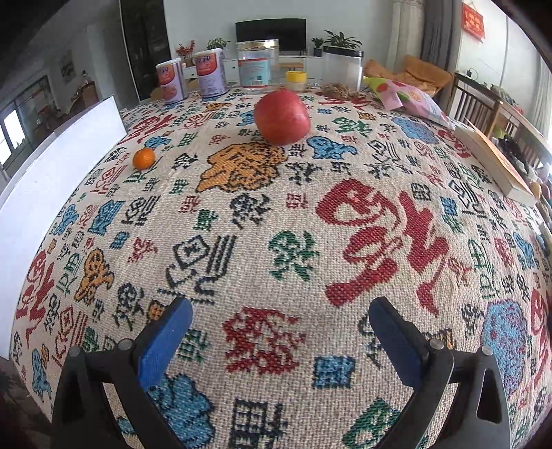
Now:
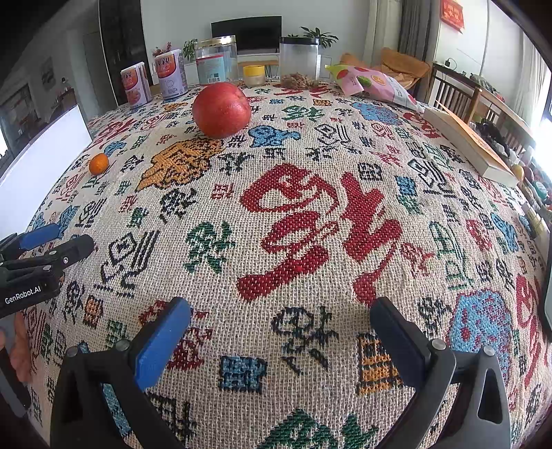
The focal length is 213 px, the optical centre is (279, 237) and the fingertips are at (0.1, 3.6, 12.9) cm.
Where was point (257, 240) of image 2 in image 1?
[339, 251]
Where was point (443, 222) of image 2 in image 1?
[477, 240]
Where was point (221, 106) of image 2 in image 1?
[289, 115]
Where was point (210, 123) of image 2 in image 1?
[278, 130]
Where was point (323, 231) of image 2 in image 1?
[391, 245]
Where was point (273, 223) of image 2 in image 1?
[350, 236]
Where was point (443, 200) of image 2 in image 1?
[477, 220]
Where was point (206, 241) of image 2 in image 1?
[290, 250]
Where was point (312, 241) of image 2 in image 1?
[384, 254]
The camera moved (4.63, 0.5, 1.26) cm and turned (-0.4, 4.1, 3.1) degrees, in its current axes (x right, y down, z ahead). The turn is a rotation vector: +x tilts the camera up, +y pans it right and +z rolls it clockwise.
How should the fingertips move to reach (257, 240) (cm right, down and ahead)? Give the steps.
In image 1: (339, 251)
Lens distortion: small
With the camera's turn undone = (339, 251) rotated by (0.4, -4.1, -3.1) degrees = (323, 246)
Disparity in x = 323 - 257 = 66 px
Pixels from centre = 323 - 279 = 44 px
Depth = (focal length * move right - pixels from centre * move ahead) / disparity = (213 * 4.63 - 44 * 1.26) / 66 = (986.19 - 55.44) / 66 = 930.75 / 66 = 14.1 cm
Right of the camera = (x - centre x) * depth / focal length = (257 - 279) * 14.1 / 213 = -1.5 cm
Down from the camera = (y - centre y) * depth / focal length = (240 - 237) * 14.1 / 213 = 0.2 cm
From the fingertips = (right, down, depth) - fingertips = (-1.5, 0.2, 14.1) - (0.1, 3.6, 12.9) = (-1.6, -3.4, 1.2) cm
Is that point where the fingertips would close? no
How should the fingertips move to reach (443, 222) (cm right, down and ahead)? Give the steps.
In image 1: (477, 240)
Lens distortion: too large to triangulate
Depth ~ 14.6 cm
Right of the camera ~ 14.4 cm
Down from the camera ~ -1.4 cm
From the fingertips = (right, down, depth) - fingertips = (14.4, -1.4, 14.6) - (0.1, 3.6, 12.9) = (14.3, -5.0, 1.7) cm
Is that point where the fingertips would close? no
